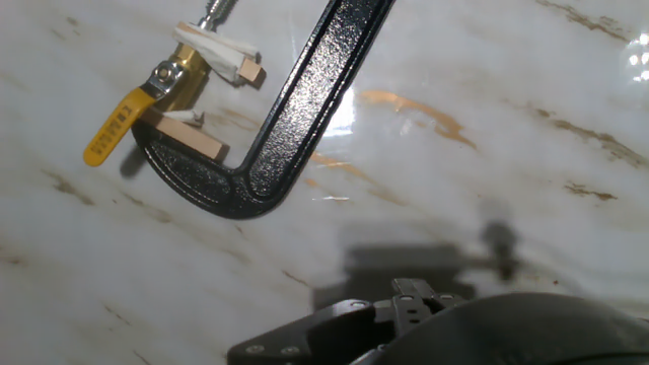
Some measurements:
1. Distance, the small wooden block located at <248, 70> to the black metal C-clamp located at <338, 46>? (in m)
0.078 m
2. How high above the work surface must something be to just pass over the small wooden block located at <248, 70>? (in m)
0.025 m
